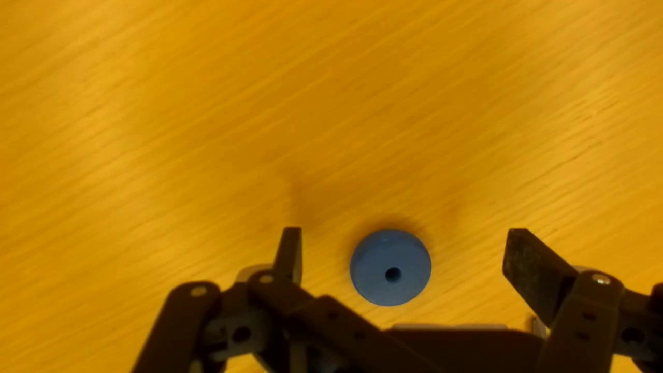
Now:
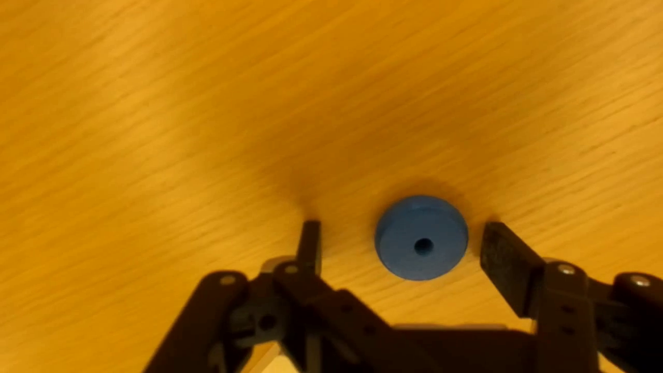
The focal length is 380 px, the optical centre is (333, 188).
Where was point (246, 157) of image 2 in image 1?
[232, 203]
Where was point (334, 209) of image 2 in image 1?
[313, 245]
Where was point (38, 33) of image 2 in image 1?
[44, 103]
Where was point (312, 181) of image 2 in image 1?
[292, 221]
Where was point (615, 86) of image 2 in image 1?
[541, 132]
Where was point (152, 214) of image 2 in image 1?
[145, 258]
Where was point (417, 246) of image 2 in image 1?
[388, 275]
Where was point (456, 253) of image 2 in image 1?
[421, 280]
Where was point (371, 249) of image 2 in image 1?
[347, 280]
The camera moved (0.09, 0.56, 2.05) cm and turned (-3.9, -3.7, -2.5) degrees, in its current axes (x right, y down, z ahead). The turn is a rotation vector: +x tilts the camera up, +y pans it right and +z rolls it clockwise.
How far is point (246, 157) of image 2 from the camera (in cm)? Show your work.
Match in image 1: (232, 203)
Lens distortion: small
With the camera's turn undone = (232, 203) rotated by (3.9, 3.7, 2.5) degrees = (258, 173)
Disparity in y = 173 − 157 = 16 px
Pixels from centre = 173 − 188 = -15 px
Depth = (focal length × move down − pixels from centre × move ahead) ÷ disparity = (380 × 0.56 − (-15) × 2.05) ÷ 16 = (212.8 − (-30.75)) ÷ 16 = 243.55 ÷ 16 = 15.2 cm
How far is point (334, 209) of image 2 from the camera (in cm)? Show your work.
Match in image 1: (313, 245)
Lens distortion: small
With the camera's turn undone = (313, 245) rotated by (3.9, 3.7, 2.5) degrees = (336, 218)
Disparity in y = 218 − 209 = 9 px, too small to triangulate
Estimated depth ≈ 15.8 cm
